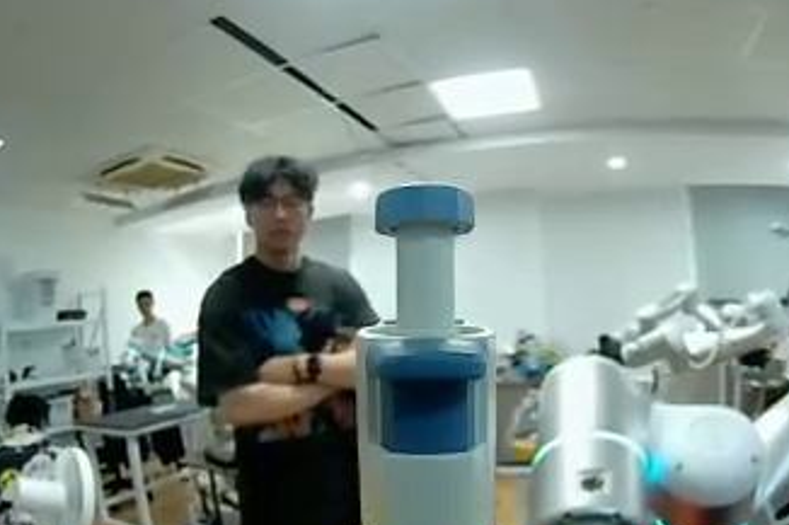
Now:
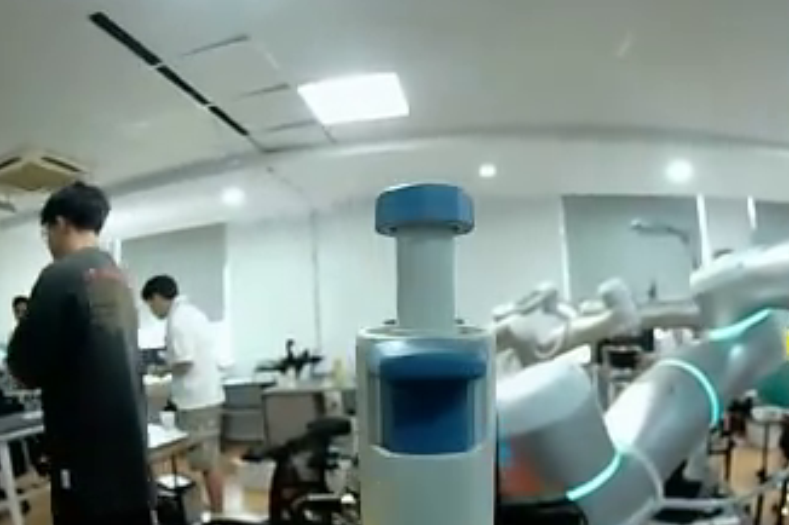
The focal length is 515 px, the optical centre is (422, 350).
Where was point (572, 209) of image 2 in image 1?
[697, 200]
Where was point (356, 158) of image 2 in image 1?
[487, 152]
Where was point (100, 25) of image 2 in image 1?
[222, 28]
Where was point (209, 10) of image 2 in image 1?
[336, 11]
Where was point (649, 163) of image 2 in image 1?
[773, 155]
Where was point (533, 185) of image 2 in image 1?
[661, 176]
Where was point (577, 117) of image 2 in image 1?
[704, 109]
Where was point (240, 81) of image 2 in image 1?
[369, 78]
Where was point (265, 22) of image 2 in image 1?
[394, 22]
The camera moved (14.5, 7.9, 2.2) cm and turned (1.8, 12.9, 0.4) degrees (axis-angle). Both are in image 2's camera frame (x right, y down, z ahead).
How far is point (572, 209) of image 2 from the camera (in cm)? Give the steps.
Same point in image 1: (697, 200)
Lens distortion: too large to triangulate
Depth by eye ≈ 509.6 cm
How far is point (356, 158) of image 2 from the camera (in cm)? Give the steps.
Same point in image 1: (487, 152)
Lens distortion: too large to triangulate
Depth by eye ≈ 383.7 cm
